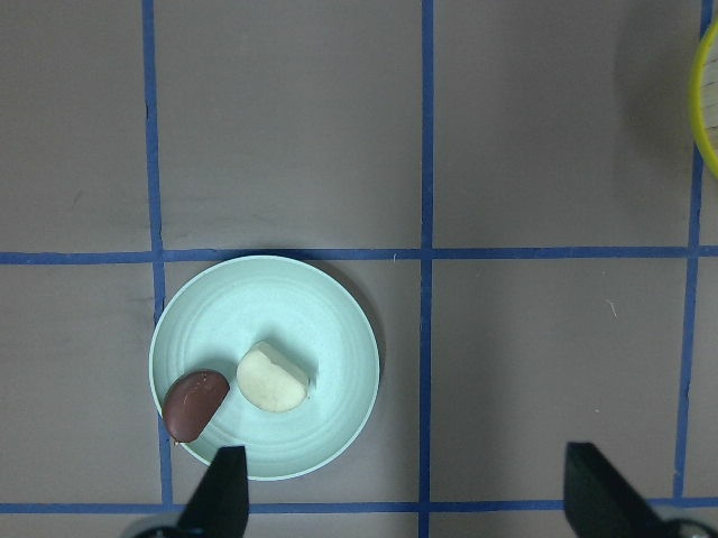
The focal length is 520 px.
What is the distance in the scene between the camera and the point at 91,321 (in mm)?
476

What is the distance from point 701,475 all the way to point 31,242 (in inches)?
26.02

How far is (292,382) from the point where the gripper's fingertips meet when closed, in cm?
29.0

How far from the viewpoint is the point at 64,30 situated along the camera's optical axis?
451mm

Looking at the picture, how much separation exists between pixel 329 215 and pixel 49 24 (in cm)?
29.5

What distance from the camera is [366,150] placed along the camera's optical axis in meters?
0.462

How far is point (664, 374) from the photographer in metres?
0.483

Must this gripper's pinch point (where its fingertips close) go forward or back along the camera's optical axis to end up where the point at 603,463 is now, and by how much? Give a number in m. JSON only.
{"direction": "back", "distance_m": 0.028}

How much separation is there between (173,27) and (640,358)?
515mm

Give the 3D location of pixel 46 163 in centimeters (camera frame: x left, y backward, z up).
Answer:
(28.3, -46.2, 9.4)

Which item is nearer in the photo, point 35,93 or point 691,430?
point 35,93

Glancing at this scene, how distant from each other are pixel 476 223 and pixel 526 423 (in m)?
0.194

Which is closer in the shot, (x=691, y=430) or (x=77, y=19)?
(x=77, y=19)

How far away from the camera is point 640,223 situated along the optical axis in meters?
0.470

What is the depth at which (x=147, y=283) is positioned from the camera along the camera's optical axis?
0.473m

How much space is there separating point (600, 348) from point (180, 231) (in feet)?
1.312

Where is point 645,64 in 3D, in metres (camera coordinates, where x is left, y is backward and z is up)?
(-0.249, -0.457, 0.180)

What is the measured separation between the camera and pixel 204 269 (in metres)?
0.472

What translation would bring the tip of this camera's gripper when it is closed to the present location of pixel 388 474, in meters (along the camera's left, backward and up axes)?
(-0.012, -0.330, -0.137)

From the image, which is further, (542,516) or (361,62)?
(542,516)

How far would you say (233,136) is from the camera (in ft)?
1.509

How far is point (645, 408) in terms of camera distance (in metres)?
0.485

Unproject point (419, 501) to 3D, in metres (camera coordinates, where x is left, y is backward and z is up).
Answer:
(-0.052, -0.493, -0.222)

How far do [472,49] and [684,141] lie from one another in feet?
0.680

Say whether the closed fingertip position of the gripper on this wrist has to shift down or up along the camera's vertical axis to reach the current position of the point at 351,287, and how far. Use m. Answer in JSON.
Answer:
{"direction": "up", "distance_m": 0.041}
